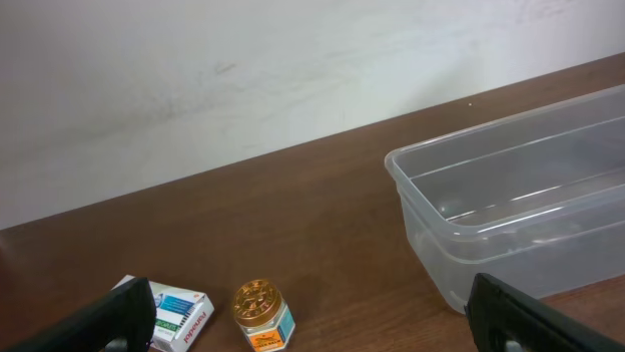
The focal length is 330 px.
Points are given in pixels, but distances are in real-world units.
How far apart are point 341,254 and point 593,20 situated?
0.69m

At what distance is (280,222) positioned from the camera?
0.43 metres

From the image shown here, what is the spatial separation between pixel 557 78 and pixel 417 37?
0.979ft

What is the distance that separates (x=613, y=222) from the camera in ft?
0.71

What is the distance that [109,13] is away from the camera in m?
0.49

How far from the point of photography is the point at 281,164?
0.57m

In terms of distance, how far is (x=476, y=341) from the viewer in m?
0.09

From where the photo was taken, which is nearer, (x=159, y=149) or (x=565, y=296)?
(x=565, y=296)

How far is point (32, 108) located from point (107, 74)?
5.41 inches

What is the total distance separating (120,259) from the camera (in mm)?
446

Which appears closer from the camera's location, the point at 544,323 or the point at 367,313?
the point at 544,323

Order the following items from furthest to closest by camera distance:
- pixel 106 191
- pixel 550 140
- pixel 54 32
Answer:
pixel 106 191 → pixel 54 32 → pixel 550 140

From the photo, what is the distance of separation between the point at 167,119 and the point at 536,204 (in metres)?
0.56

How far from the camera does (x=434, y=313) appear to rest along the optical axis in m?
0.27

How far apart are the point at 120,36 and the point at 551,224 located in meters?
0.60

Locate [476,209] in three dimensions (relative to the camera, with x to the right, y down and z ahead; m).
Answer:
(0.179, 0.036, 0.354)

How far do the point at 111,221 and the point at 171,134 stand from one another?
0.18 meters

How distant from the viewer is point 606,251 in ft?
0.78

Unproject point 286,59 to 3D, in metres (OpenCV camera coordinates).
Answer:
(-0.044, -0.201, 0.562)

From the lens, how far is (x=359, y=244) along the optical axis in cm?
36.4

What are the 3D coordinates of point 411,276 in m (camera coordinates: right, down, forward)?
(0.095, 0.096, 0.310)

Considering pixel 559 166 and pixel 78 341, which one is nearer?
pixel 78 341

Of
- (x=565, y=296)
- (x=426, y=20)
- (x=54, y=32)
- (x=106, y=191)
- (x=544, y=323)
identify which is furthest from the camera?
(x=106, y=191)
